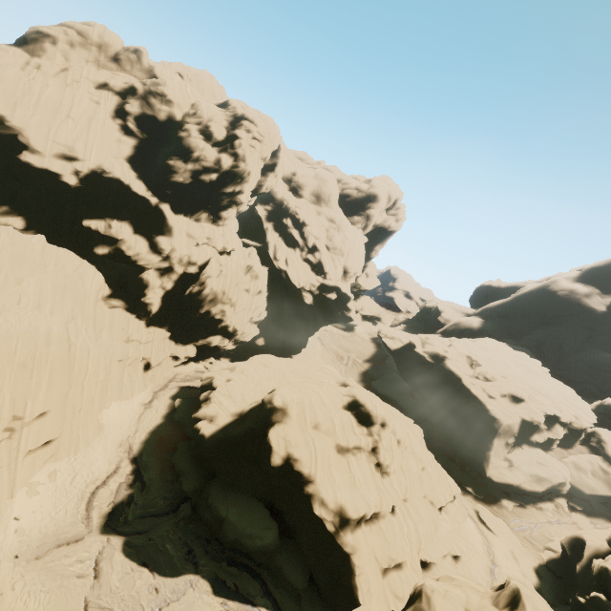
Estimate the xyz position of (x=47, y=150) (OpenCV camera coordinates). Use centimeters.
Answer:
(-2908, -1747, 3441)

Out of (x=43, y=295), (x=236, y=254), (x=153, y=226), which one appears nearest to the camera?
(x=43, y=295)

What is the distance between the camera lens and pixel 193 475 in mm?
26516

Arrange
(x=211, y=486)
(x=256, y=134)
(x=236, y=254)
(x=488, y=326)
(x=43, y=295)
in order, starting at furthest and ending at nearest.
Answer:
1. (x=488, y=326)
2. (x=236, y=254)
3. (x=256, y=134)
4. (x=43, y=295)
5. (x=211, y=486)

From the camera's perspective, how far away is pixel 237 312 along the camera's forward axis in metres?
50.3

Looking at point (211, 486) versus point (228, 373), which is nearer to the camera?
point (211, 486)

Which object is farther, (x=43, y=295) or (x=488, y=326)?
(x=488, y=326)

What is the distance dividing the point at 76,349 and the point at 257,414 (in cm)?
1594

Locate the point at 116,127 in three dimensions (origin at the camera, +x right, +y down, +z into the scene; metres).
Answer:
(-24.86, -23.48, 40.28)

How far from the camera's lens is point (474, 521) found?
36.1 metres

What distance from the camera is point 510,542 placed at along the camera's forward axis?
34531mm

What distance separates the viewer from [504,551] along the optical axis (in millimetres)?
33188

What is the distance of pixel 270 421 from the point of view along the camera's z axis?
2375 centimetres

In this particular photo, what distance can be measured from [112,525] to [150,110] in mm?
47276

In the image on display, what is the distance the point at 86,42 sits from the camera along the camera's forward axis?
40.6m

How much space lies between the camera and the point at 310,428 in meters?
24.3

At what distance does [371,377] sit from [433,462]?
145 ft

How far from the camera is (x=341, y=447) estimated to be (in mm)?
24562

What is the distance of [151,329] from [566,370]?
79.3 meters

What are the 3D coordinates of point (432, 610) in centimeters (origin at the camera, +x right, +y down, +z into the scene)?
(613, 1467, 1470)

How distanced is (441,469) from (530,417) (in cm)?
2077

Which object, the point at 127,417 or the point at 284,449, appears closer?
the point at 284,449

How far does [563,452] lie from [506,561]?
75.3ft
